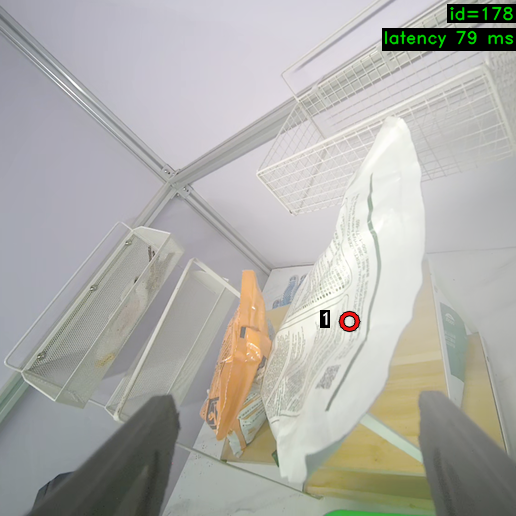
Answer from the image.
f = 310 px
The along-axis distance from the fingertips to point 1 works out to 7.4cm.
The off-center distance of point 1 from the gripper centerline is 3.1cm right.
